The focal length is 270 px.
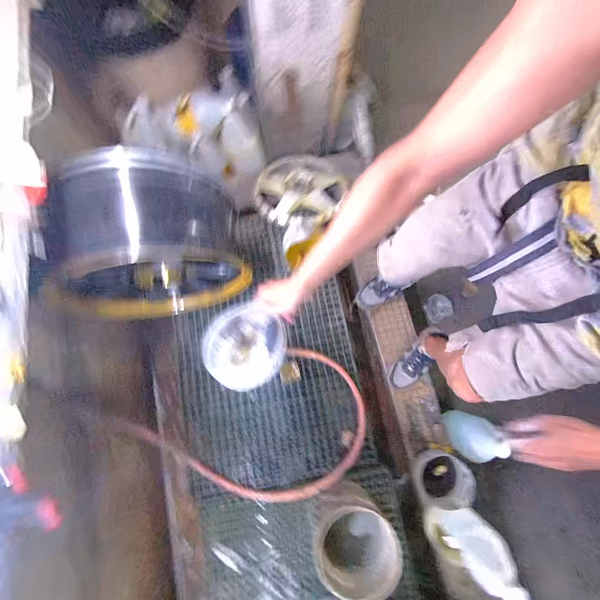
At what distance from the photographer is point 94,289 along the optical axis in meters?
0.826

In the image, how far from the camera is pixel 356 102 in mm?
1119

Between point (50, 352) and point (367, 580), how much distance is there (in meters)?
1.023

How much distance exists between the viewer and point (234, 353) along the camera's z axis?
0.552m

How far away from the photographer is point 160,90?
3.583 ft

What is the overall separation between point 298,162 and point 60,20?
2.583 feet

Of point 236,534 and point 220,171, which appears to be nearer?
point 236,534

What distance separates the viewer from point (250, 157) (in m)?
1.193

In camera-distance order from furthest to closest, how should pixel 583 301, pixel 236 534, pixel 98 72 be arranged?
pixel 98 72 → pixel 236 534 → pixel 583 301

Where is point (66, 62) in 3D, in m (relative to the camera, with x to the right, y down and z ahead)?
(-0.771, -0.782, 0.895)

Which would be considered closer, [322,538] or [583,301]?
[583,301]

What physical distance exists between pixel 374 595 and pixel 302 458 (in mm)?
345

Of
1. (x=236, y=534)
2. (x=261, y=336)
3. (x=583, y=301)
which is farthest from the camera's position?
(x=236, y=534)

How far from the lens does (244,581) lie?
2.657 ft

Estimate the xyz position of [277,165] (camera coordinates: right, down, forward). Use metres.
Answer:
(-0.093, -0.562, 1.138)

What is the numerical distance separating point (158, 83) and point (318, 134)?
657mm

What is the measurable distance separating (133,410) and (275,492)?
0.509 meters

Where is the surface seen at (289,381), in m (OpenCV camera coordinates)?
(-0.036, 0.278, 0.928)

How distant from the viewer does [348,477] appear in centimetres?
85.7

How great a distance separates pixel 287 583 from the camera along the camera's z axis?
81.2 cm

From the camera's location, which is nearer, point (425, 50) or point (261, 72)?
point (261, 72)

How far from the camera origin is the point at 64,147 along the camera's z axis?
44.95 inches

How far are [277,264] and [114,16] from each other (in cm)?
83.5
